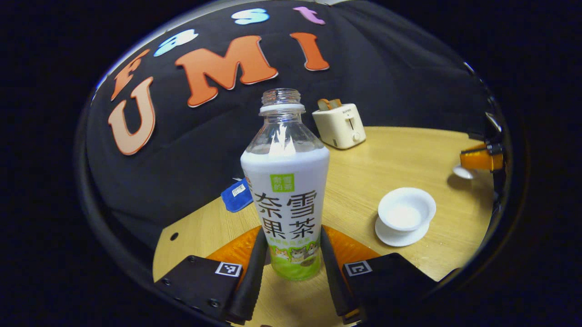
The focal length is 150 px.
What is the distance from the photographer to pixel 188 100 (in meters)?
0.411

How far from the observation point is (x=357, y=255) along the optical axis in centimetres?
7.5

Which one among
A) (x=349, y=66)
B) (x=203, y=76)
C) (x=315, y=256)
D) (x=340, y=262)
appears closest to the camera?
(x=340, y=262)

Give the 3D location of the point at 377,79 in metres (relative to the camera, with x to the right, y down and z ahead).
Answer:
(0.521, -0.606, 0.607)

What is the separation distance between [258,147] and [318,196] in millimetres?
51

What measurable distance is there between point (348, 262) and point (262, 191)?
0.078 m

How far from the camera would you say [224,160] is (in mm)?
558

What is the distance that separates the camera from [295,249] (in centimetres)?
9.7

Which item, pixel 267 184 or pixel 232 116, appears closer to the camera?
pixel 267 184

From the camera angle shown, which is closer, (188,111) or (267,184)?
(267,184)

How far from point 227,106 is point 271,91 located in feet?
1.754

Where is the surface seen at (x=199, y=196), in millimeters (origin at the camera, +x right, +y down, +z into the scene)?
(-385, 140, 515)

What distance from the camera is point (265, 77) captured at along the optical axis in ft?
1.714

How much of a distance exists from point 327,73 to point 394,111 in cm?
48.4

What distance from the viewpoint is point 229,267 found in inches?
2.40

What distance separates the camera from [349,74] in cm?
65.5

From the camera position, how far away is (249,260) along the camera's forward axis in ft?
0.254

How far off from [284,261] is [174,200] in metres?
0.593

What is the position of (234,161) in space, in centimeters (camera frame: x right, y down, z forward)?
(-23.6, -2.9, 57.7)

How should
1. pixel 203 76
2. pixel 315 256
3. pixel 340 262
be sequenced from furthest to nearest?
pixel 203 76 → pixel 315 256 → pixel 340 262

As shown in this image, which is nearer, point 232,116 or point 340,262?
point 340,262

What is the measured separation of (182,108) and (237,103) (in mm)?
236

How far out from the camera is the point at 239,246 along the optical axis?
95mm
